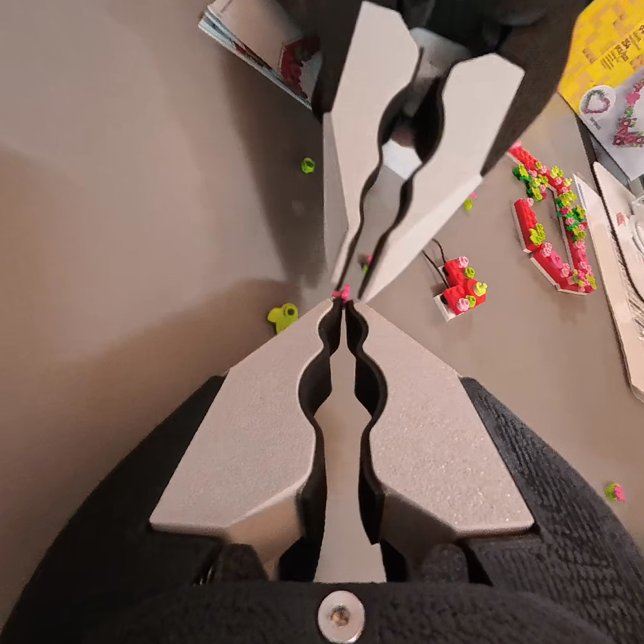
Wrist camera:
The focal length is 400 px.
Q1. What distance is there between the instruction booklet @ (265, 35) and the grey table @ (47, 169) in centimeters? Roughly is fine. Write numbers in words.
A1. Seventeen centimetres.

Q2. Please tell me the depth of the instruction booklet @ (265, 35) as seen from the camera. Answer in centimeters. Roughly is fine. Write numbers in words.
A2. Twenty-five centimetres.

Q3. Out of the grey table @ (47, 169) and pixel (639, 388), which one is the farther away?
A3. Pixel (639, 388).

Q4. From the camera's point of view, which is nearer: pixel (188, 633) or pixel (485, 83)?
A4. Pixel (188, 633).

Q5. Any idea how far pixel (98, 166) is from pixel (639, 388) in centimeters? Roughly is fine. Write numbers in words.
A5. Forty-two centimetres.

